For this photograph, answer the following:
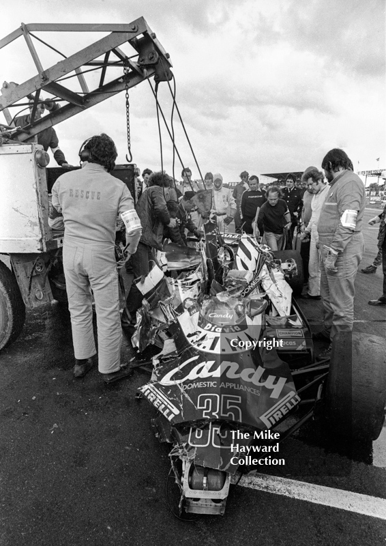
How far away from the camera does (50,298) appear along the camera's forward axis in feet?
11.7

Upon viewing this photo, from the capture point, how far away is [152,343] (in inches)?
132

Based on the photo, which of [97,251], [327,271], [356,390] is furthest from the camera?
[327,271]

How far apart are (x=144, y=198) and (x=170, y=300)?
193 centimetres

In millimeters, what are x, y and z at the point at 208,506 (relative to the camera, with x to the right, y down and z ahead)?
(81, 1236, 1735)

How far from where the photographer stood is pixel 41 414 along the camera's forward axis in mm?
2662

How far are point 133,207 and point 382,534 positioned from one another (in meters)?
2.73

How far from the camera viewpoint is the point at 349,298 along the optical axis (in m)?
3.32

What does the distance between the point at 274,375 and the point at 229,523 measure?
0.85m

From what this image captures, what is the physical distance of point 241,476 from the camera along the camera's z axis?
1937 millimetres

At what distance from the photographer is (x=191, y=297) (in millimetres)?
2855

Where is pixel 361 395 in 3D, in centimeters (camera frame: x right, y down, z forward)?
(103, 75, 200)

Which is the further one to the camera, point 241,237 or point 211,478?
point 241,237

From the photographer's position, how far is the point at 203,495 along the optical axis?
65.7 inches

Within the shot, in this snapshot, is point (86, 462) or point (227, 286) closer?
point (86, 462)

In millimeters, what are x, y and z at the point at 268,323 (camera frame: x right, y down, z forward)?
(682, 460, 2969)

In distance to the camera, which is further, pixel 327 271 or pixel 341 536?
pixel 327 271

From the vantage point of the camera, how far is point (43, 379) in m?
3.16

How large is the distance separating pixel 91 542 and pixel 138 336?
1.84m

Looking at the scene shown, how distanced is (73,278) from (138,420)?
1.33 metres

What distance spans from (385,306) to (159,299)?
374 centimetres

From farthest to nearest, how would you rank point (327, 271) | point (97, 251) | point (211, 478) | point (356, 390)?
1. point (327, 271)
2. point (97, 251)
3. point (356, 390)
4. point (211, 478)

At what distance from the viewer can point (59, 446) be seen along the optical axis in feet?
7.64
